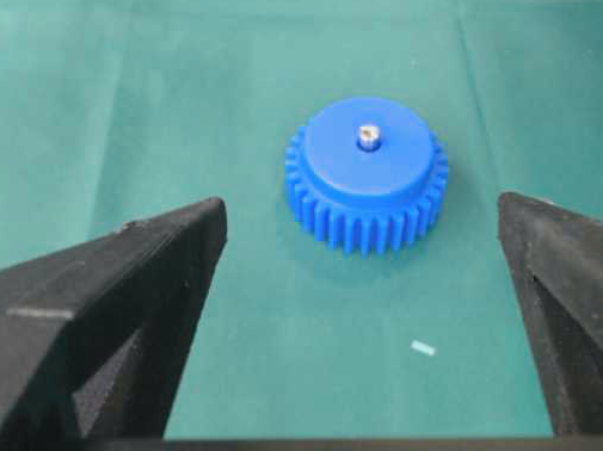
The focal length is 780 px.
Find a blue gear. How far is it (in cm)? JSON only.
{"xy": [362, 199], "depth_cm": 40.1}
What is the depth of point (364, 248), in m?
0.42
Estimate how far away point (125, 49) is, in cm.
52.1
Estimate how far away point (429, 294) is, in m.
0.41
